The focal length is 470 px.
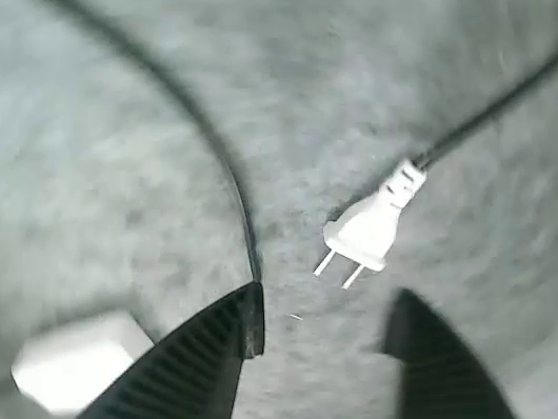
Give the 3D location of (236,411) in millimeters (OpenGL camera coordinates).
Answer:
(-21, -102, -238)

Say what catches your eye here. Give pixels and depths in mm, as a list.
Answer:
- loose white two-prong plug (362, 228): 174 mm

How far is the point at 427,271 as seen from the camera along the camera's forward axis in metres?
0.188

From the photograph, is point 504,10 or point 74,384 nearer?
point 504,10

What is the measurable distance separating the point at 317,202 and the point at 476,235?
64 millimetres

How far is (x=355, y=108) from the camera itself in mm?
151

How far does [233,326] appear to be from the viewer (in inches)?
4.39

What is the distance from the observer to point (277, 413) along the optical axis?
23.9 cm

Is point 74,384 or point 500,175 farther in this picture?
point 74,384

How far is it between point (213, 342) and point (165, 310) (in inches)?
3.99

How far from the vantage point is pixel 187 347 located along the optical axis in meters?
0.102

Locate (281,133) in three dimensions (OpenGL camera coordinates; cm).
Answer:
(0.1, 2.5, -15.6)

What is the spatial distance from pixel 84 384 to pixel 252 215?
0.100m

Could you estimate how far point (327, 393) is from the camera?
0.754ft

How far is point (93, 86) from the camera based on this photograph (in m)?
0.147

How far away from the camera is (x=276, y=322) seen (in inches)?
8.03

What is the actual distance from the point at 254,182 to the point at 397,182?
0.050 m
